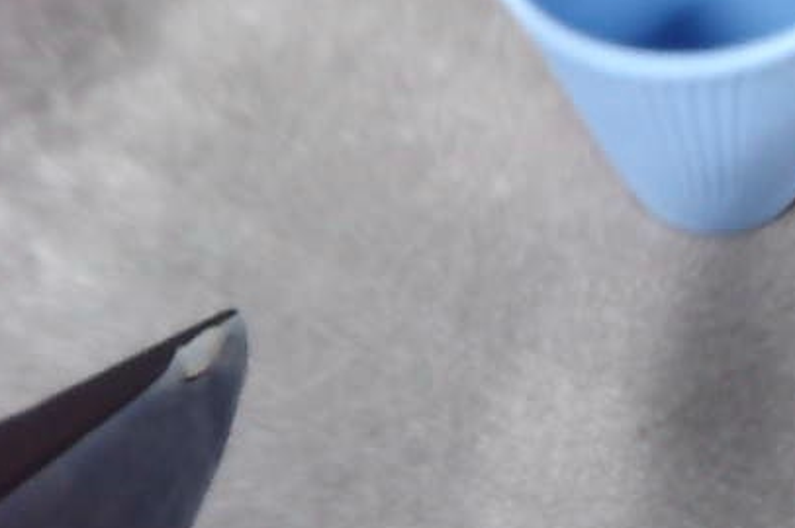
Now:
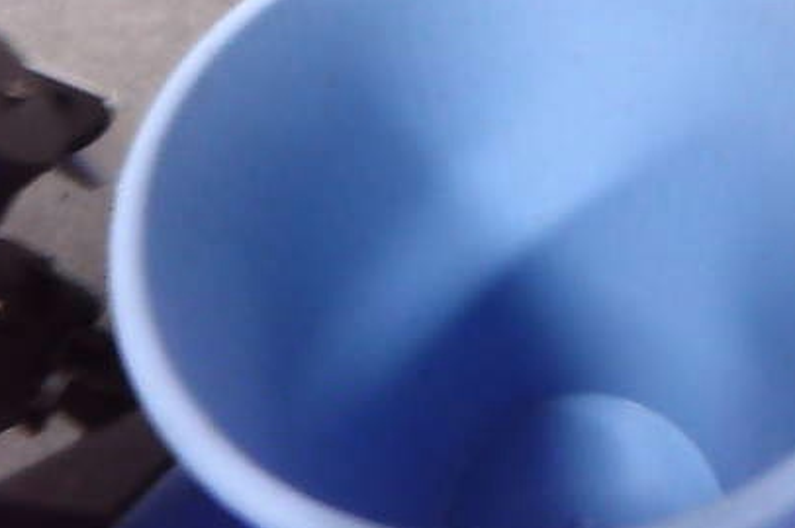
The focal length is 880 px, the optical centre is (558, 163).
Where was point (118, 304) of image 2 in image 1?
moved
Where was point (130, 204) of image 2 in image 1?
moved
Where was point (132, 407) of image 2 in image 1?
on the gripper
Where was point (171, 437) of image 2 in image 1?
on the gripper
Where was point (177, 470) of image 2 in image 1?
on the gripper
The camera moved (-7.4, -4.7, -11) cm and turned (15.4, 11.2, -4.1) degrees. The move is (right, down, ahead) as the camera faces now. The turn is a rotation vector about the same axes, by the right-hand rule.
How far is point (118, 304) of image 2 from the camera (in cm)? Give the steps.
Same point in image 1: it moved, so can't triangulate
Depth by eye ≈ 8.2 cm
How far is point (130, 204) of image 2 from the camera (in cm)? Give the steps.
Same point in image 1: it moved, so can't triangulate
Depth by eye ≈ 8.9 cm
